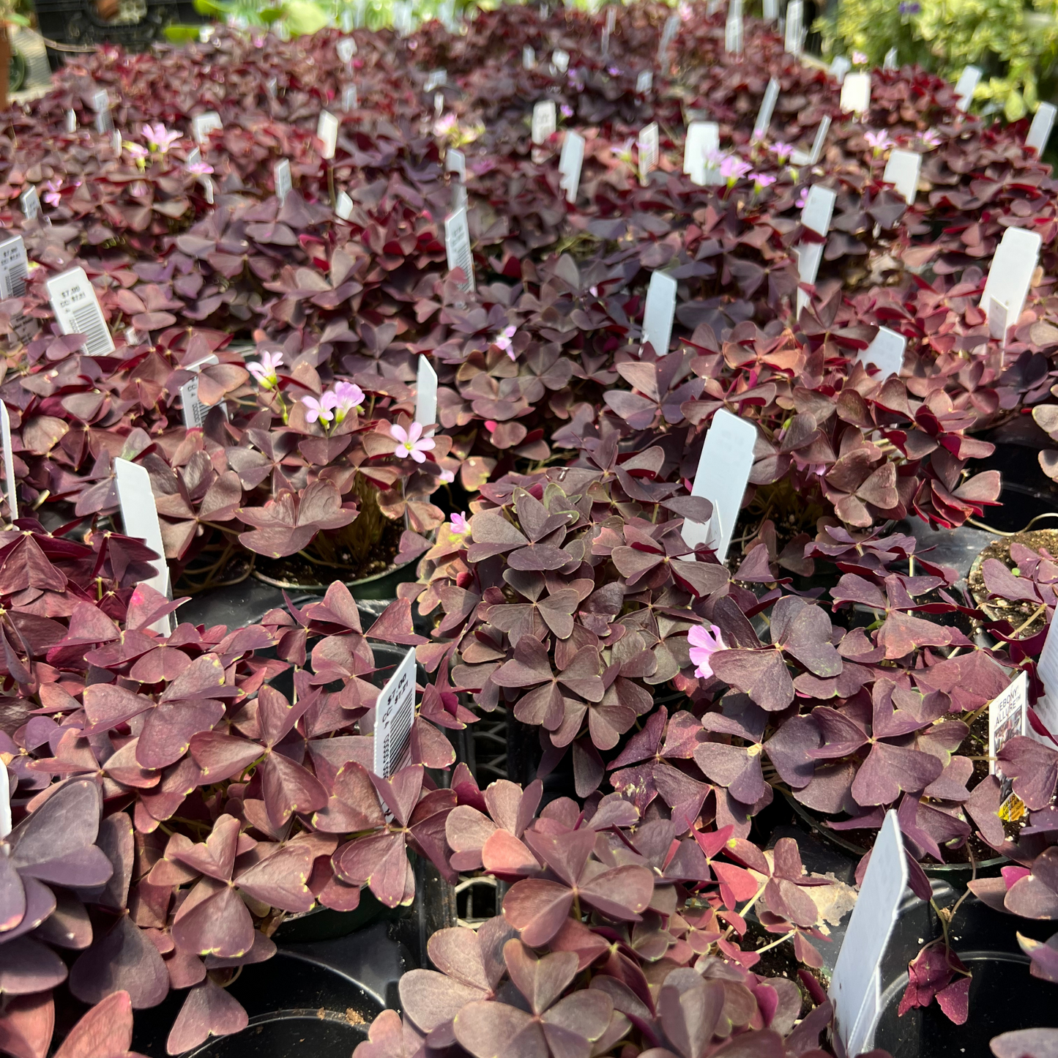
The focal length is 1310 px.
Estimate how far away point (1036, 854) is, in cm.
55.2
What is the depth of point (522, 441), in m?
0.876
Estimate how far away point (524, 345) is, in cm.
91.2
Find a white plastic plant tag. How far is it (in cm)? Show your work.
Pixel: (144, 525)
Opposite edges: (127, 459), (169, 630)
Size in pixels = sqrt((169 - 127)**2 + (630 - 459)**2) = 176 px
True size ~ 9.5 cm
Distance from the camera = focal length * true size / size in pixels = 1310 * 9.5 / 176 = 70.7 cm
